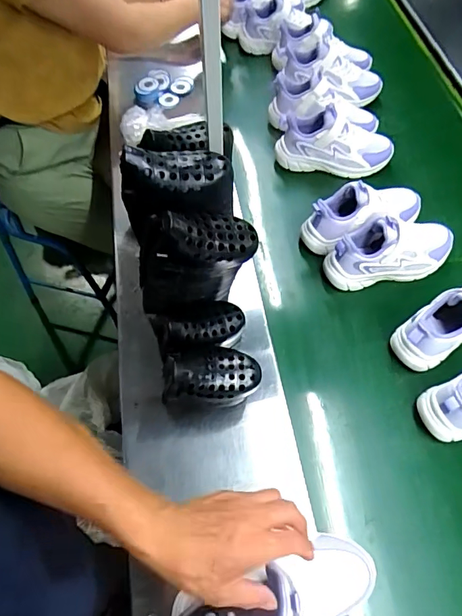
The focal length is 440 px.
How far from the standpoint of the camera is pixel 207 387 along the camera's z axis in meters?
0.553

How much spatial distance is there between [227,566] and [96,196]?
897mm

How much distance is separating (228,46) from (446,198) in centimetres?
70.1

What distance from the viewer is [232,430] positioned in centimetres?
62.2

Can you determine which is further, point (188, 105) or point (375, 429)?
point (188, 105)

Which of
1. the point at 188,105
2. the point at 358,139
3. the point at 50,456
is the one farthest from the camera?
the point at 188,105

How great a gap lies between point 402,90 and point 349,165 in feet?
0.868

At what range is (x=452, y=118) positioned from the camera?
925mm

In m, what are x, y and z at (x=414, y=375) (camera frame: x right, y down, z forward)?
(0.289, 0.107, 0.693)

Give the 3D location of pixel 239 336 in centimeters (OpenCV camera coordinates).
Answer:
(1.3, 4.4, 69.5)

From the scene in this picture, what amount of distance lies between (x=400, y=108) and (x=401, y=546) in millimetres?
869

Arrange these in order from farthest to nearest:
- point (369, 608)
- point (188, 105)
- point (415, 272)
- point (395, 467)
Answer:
point (188, 105) > point (415, 272) > point (395, 467) > point (369, 608)

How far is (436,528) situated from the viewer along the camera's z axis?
0.579 metres

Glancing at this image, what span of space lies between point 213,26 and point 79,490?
1.650 ft

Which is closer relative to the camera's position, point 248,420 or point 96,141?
point 248,420

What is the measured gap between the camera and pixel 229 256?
55.6cm

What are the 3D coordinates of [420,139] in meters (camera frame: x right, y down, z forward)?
(0.407, -0.362, 0.946)

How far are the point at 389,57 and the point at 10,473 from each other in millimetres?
1091

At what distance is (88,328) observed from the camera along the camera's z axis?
5.087 feet

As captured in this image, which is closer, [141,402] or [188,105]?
[141,402]

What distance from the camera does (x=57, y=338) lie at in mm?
1554

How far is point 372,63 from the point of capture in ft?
3.312

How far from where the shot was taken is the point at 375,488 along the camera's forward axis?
1.994 feet
